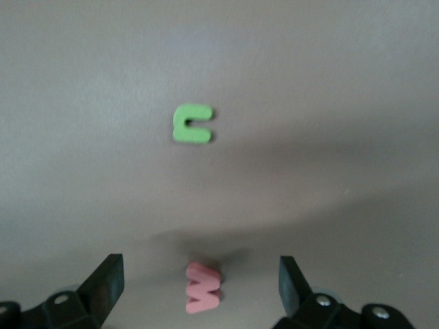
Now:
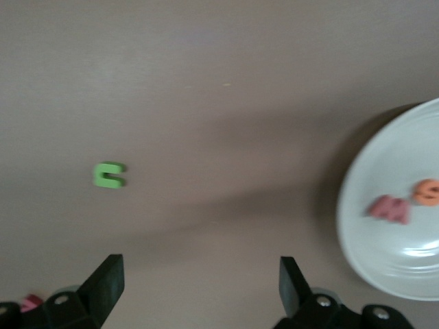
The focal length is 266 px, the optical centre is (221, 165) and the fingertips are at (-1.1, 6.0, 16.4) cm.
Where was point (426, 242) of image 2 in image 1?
out of view
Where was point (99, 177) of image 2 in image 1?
[181, 127]
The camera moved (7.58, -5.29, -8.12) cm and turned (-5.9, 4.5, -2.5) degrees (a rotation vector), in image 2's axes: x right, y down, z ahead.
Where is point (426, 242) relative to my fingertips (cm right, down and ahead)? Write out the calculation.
Same point in image 1: out of view, so can't triangulate
Estimated depth ~ 26.4 cm
Right of the camera ~ 20.7 cm
Down from the camera ~ 7.7 cm
From the fingertips = (right, down, depth) - fingertips = (20.7, 7.7, 26.4) - (-1.1, 6.0, 16.4) = (21.8, 1.7, 10.0) cm
Between the fingers? no
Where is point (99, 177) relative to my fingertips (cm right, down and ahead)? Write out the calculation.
Same point in image 1: (181, 127)
Lens distortion: small
Without the rotation = (181, 127) rotated by (5.9, -4.5, 2.5) degrees = (161, 95)
Disparity in y = 95 - 177 = -82 px
Pixels from centre = 95 - 165 = -70 px
Depth = (focal length * move down - pixels from centre * move ahead) / disparity = (266 * (-5.29) - (-70) * (-8.12)) / (-82) = (-1407.14 - 568.4) / (-82) = -1975.54 / (-82) = 24.1 cm
Right of the camera = (x - centre x) * depth / focal length = (99 - 221) * 24.1 / 266 = -11.1 cm
Down from the camera = (y - centre y) * depth / focal length = (177 - 165) * 24.1 / 266 = 1.1 cm
From the fingertips = (right, down, depth) - fingertips = (-11.1, 1.1, 24.1) - (-1.1, 6.0, 16.4) = (-10.0, -4.9, 7.7) cm
Between the fingers? no
